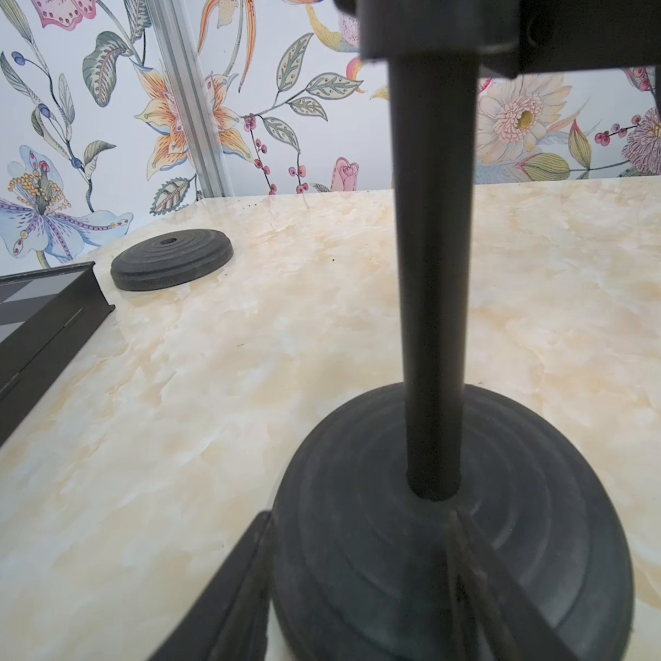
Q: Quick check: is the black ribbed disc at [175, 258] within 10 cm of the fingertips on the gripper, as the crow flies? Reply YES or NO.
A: NO.
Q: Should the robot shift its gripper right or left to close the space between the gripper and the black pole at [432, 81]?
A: Right.
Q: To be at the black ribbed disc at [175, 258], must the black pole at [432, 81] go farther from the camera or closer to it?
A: Farther.
